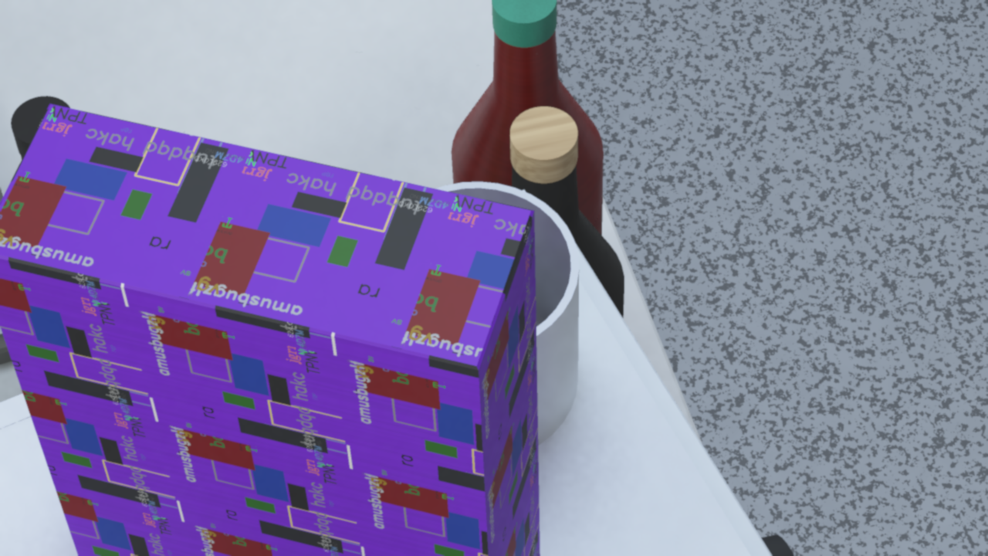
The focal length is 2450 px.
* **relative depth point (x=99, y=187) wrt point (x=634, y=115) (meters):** -1.58
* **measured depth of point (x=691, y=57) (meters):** 2.37
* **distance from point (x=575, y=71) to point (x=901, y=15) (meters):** 0.33
